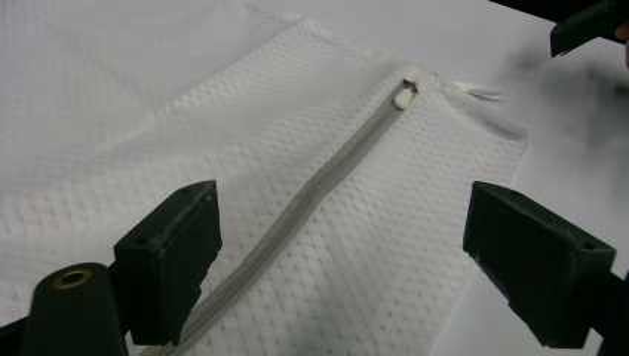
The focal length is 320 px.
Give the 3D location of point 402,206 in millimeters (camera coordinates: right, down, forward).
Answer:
(48, 16, 176)

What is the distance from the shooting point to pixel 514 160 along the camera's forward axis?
20.7cm

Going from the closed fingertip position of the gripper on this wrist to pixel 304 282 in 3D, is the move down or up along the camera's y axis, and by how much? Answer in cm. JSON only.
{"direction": "down", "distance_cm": 3.9}

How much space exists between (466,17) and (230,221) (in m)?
0.311

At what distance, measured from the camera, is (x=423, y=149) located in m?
0.203

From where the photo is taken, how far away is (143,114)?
200 mm

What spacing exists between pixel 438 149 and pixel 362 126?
5.0cm

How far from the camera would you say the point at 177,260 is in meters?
0.072

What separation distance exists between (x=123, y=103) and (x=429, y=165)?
0.644ft

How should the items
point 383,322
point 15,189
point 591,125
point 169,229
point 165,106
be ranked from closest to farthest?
point 169,229, point 383,322, point 15,189, point 165,106, point 591,125

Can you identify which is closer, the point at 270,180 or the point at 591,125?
the point at 270,180

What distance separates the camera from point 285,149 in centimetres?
19.3

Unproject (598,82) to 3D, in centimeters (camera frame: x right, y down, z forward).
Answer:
(24.2, -8.2, 27.2)

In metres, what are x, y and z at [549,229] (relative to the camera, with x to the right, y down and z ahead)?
(0.052, 0.011, 0.071)

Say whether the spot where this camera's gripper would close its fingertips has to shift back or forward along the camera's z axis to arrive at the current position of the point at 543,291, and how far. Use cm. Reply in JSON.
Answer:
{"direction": "back", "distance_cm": 4.2}

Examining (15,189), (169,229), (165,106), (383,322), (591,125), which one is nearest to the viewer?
(169,229)

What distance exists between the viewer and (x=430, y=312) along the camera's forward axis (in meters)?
0.145

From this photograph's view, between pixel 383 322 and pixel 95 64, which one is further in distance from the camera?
pixel 95 64

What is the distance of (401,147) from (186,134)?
132 millimetres

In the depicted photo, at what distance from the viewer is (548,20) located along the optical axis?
34.4 centimetres

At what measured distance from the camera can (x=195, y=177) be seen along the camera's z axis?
0.175m

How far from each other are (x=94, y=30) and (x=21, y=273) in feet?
0.628

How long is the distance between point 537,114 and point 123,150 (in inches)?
11.19

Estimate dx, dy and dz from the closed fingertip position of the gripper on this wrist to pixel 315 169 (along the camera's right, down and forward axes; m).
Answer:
(-0.009, -0.012, 0.071)

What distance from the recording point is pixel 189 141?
19.1 centimetres

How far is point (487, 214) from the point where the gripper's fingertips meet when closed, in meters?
0.046

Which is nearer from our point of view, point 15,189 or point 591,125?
point 15,189
